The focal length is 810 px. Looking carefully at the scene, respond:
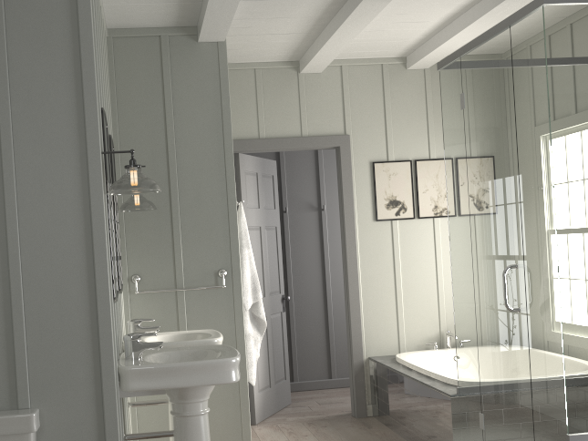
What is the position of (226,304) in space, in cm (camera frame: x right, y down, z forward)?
(-43, 54, 507)

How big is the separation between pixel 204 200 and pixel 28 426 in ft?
7.53

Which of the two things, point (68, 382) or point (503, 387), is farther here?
point (503, 387)

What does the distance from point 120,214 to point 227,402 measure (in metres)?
1.36

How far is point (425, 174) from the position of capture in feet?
21.0

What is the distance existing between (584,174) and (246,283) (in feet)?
7.60

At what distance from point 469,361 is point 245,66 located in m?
2.92

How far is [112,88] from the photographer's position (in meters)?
4.99

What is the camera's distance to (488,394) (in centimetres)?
425

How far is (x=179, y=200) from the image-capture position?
199 inches

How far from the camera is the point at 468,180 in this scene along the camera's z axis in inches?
172

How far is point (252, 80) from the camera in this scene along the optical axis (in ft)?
20.4

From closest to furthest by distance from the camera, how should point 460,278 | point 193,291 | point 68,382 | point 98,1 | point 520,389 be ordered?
point 68,382 < point 520,389 < point 98,1 < point 460,278 < point 193,291

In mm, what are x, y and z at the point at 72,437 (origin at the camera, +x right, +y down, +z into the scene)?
(-897, 880, 3176)

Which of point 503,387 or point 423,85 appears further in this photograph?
point 423,85

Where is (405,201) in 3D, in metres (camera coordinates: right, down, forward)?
(0.86, -0.14, 6.37)

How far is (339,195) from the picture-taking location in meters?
6.34

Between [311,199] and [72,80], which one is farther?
[311,199]

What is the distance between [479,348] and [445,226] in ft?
7.27

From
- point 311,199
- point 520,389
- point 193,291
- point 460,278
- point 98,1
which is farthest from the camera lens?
point 311,199

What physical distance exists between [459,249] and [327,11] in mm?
1666

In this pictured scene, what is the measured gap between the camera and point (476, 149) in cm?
425

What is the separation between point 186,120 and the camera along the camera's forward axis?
508 cm
